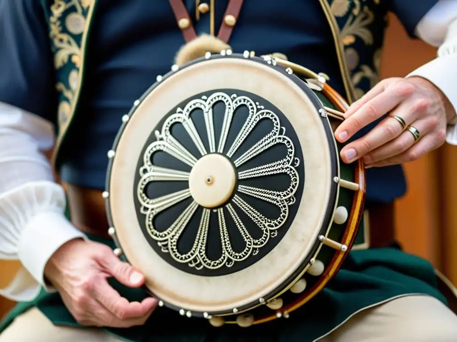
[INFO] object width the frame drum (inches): 12.1
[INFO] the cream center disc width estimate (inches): 2.5
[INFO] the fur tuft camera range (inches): 38.0
